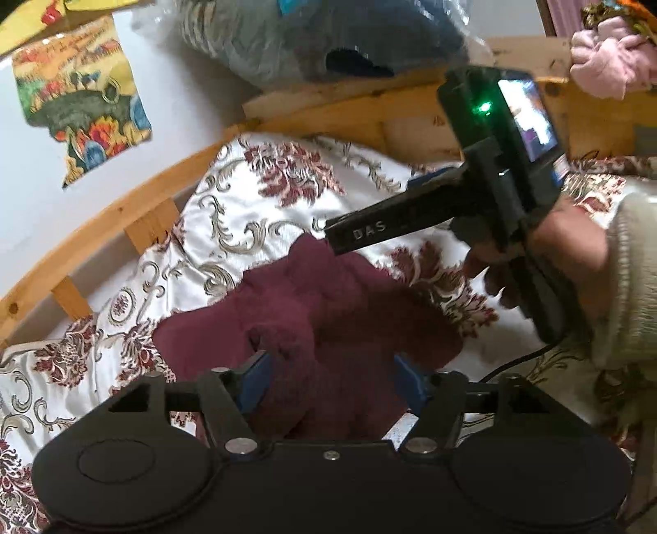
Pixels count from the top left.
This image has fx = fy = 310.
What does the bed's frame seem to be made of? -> It seems to be made of light-coloured wood.
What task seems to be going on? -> Someone seems to be using hand-held grippers to handle a crumpled maroon cloth on a bed.
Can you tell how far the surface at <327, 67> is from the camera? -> Around 40.3 cm.
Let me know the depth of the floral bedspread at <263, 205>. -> 46.2 cm, roughly.
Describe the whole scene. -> A crumpled maroon cloth lies on white bedding with a dark red and tan floral pattern, beside a wooden bed frame. A hand at the right holds a black device with a lit screen and a green light, and a black gripper with blue-tipped jaws fills the bottom. Behind are a pale wall with a colourful picture on it and a clear plastic bag with dark contents.
